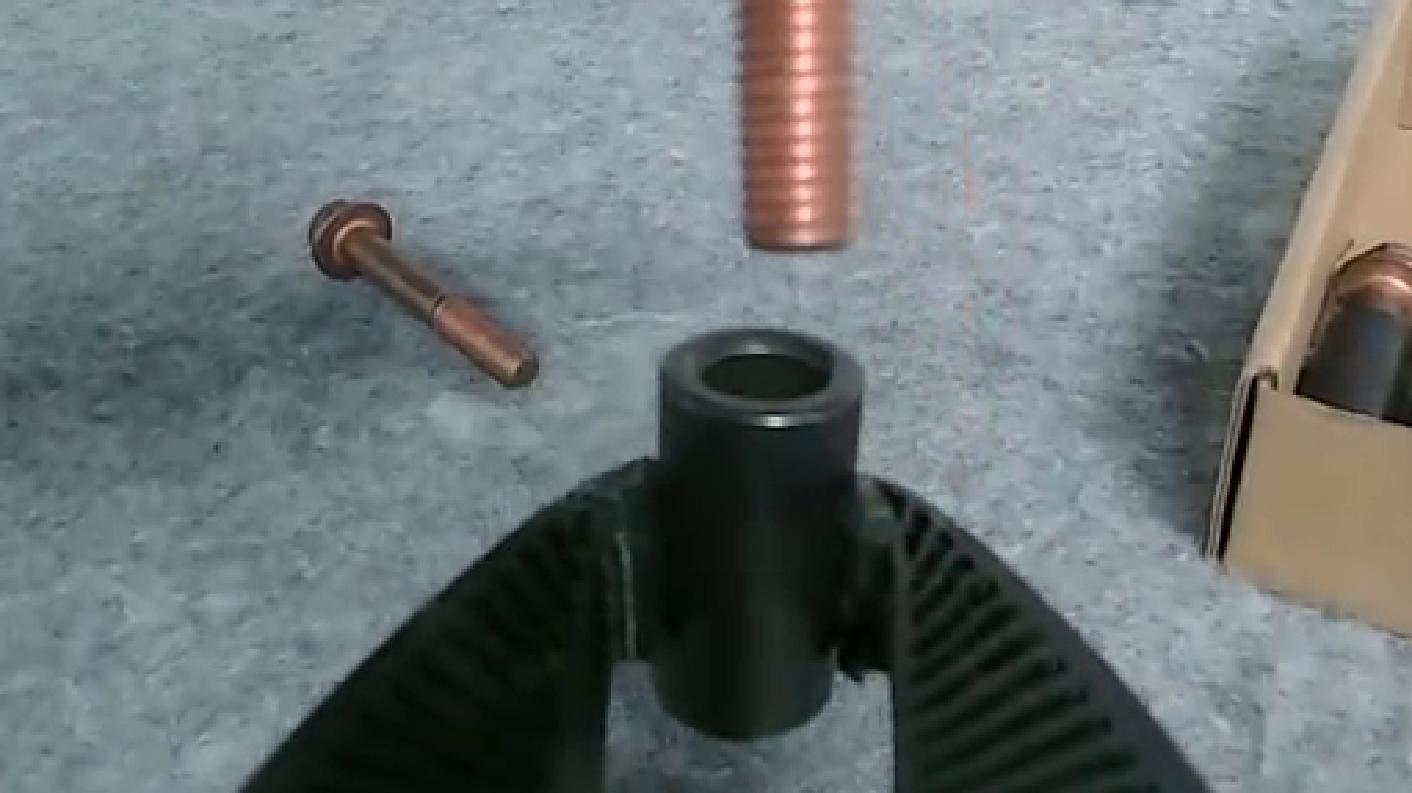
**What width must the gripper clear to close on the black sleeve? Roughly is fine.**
19 mm

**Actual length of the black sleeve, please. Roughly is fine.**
39 mm

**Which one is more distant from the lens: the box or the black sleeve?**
the box

